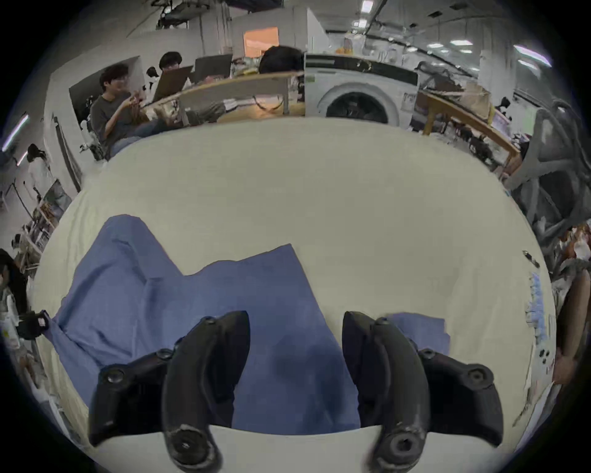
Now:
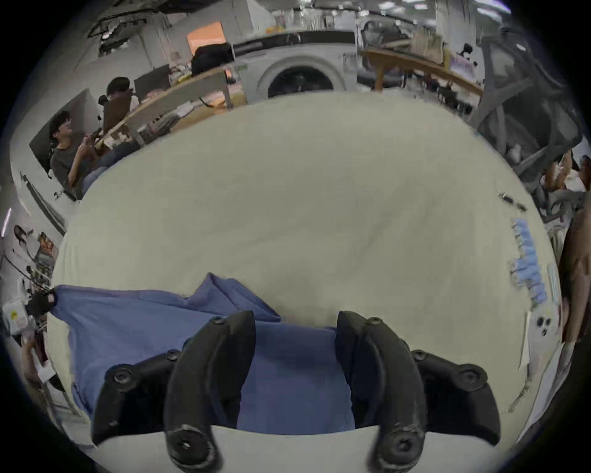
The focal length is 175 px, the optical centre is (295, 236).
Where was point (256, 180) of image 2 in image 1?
[357, 194]
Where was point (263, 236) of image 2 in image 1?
[378, 248]
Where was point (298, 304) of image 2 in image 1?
[412, 311]
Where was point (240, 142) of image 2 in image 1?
[326, 152]
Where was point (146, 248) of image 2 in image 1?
[219, 227]
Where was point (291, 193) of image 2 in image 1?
[392, 215]
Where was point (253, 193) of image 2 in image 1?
[358, 205]
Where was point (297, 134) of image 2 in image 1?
[381, 162]
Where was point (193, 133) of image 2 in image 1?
[260, 127]
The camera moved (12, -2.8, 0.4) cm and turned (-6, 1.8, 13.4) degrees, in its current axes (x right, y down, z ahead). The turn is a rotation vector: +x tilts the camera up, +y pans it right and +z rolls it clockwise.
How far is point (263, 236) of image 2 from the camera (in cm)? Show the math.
Match in image 1: (378, 248)
Lens distortion: too large to triangulate
Estimated depth: about 18.3 cm
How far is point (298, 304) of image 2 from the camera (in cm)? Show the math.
Match in image 1: (412, 311)
Lens distortion: too large to triangulate
Estimated depth: about 14.3 cm
